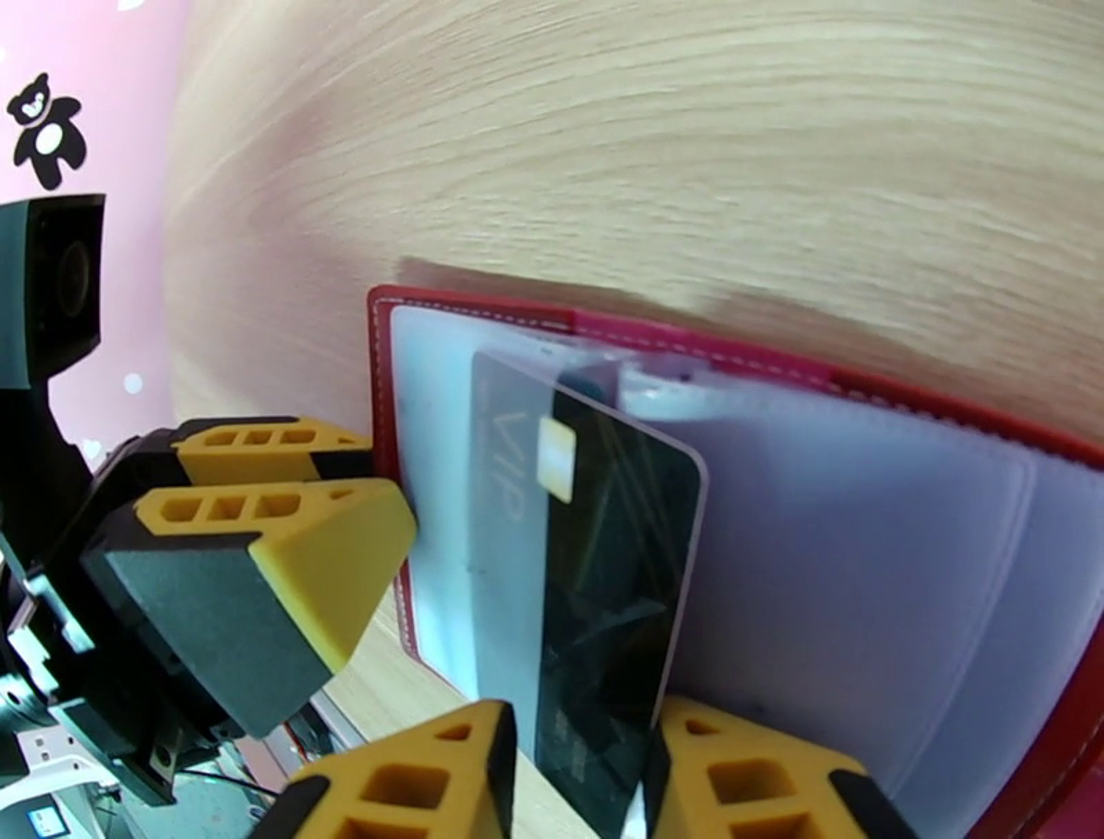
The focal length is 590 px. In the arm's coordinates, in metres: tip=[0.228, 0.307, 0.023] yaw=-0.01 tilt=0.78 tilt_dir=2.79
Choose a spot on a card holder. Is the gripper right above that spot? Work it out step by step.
Card holder: at (856, 526)
Spot straight below the gripper: (591, 717)
Gap right in the image ≈ 0.036 m
Gap up in the image ≈ 0.042 m
Image right, in the arm's axes = (cos(yaw), sin(yaw)) = (cos(-0.01), sin(-0.01)) = (1.000, -0.010)
Image up, in the arm's axes = (-sin(yaw), cos(yaw)) = (0.010, 1.000)
Move = gap right × image right + gap up × image up = 0.036 × (1.000, -0.010) + 0.042 × (0.010, 1.000) = (0.036, 0.042) m
Goal = tip + move = (0.228, 0.307) + (0.036, 0.042) = (0.264, 0.349) m
Distance to move = √(0.036² + 0.042²) = 0.055 m
Lined up (within 0.02 m)? 0.055 ≥ 0.02, so no
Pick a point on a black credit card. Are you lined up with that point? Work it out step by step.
Black credit card: at (607, 554)
Spot straight below the gripper: (591, 717)
Gap right in the image ≈ 0.002 m
Gap up in the image ≈ 0.032 m
Image right, in the arm's axes = (cos(yaw), sin(yaw)) = (cos(-0.01), sin(-0.01)) = (1.000, -0.010)
Image up, in the arm's axes = (-sin(yaw), cos(yaw)) = (0.010, 1.000)
Move = gap right × image right + gap up × image up = 0.002 × (1.000, -0.010) + 0.032 × (0.010, 1.000) = (0.002, 0.032) m
Goal = tip + move = (0.228, 0.307) + (0.002, 0.032) = (0.230, 0.339) m
Distance to move = √(0.002² + 0.032²) = 0.032 m
Lined up (within 0.02 m)? 0.032 ≥ 0.02, so no
